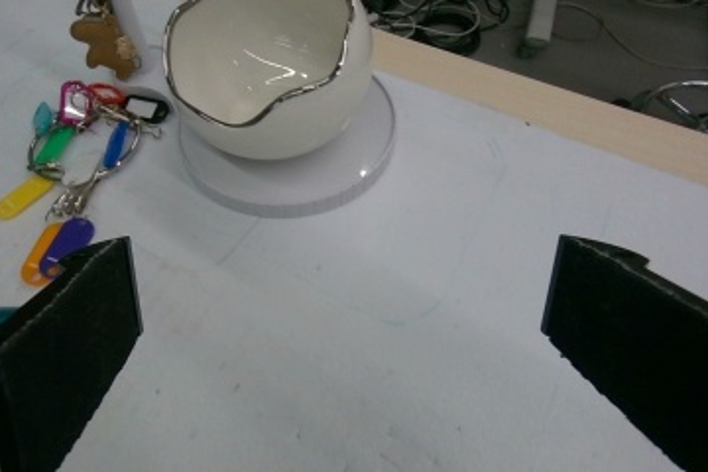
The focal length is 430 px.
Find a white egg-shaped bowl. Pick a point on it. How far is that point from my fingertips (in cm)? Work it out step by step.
Where the fingertips would meet: pixel (328, 260), depth ~ 11.2 cm
White egg-shaped bowl: pixel (268, 58), depth ~ 32.1 cm
Ahead = object depth - fingertip depth = 32.1 - 11.2 = 20.9 cm
Right of the fingertips ~ -2.9 cm
Down from the fingertips ~ -14.0 cm
Distance = sqrt(ahead**2 + right**2 + down**2) = sqrt(20.9**2 + (-2.9)**2 + (-14.0)**2) = 25.3 cm
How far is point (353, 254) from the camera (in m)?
0.278
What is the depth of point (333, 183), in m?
0.291
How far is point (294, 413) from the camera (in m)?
0.229
